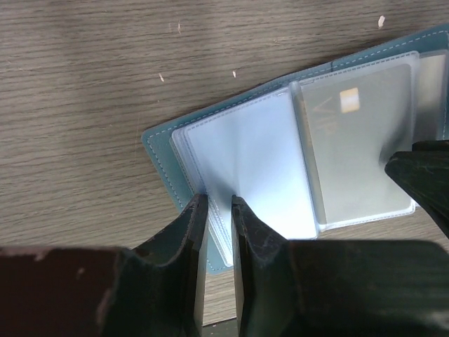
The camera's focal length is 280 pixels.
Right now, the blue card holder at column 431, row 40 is 12.8 centimetres from the gripper tips.
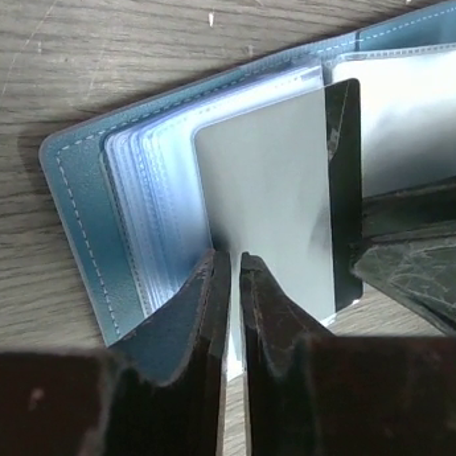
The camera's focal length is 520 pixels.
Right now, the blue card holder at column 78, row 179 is 5.1 centimetres from the gripper tips.
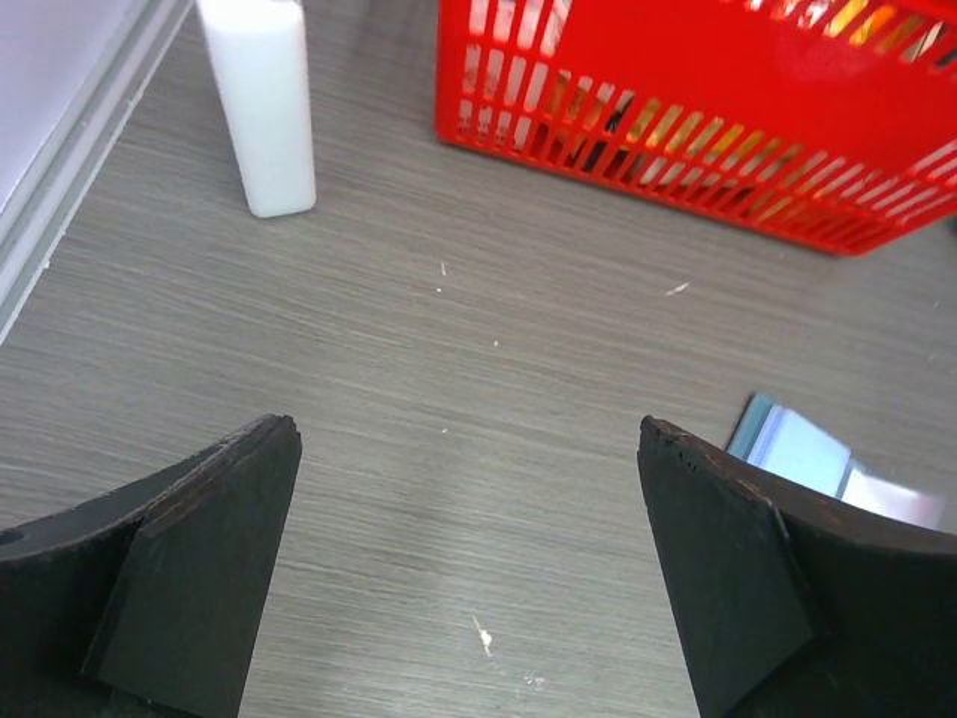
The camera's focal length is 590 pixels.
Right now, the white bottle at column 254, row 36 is 23.2 centimetres from the gripper tips.
